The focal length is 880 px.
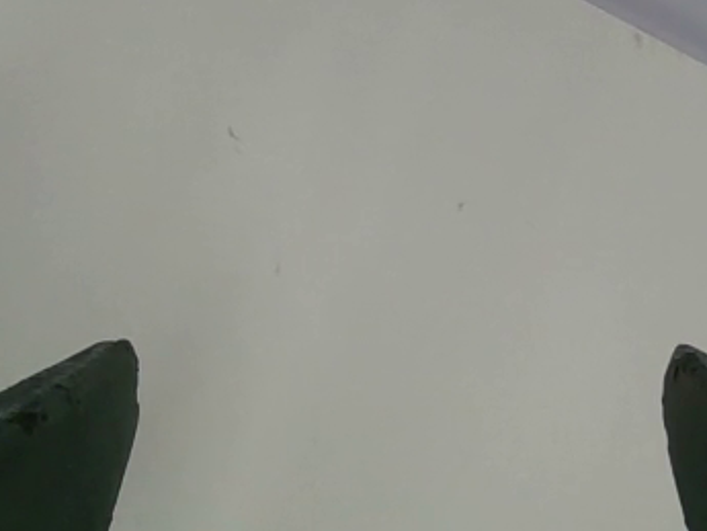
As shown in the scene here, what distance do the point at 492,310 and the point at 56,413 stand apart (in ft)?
1.193

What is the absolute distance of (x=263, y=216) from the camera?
446mm

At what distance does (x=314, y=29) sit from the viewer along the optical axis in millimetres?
507

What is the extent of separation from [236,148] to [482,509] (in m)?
0.217

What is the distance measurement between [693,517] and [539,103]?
0.434m

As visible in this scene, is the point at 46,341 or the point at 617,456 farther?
the point at 617,456

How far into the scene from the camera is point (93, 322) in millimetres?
397

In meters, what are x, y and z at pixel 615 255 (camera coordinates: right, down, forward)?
(0.153, -0.006, 0.505)

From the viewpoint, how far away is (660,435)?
462 mm

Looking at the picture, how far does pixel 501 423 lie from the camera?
437 millimetres

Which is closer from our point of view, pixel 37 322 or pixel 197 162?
pixel 37 322

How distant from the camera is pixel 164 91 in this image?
1.506 ft

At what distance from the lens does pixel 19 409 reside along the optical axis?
111 millimetres

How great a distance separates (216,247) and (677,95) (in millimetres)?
339

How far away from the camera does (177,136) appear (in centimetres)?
45.0

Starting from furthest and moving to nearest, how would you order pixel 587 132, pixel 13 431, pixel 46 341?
pixel 587 132
pixel 46 341
pixel 13 431

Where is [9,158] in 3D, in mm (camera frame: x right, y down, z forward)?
(-160, -50, 418)

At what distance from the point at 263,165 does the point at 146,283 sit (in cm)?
9.0

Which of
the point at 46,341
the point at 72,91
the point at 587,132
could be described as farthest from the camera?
the point at 587,132

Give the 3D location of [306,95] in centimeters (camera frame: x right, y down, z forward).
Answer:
(-2.5, -9.4, 48.6)

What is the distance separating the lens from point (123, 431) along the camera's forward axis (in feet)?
0.482

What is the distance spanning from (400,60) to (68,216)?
0.701 feet
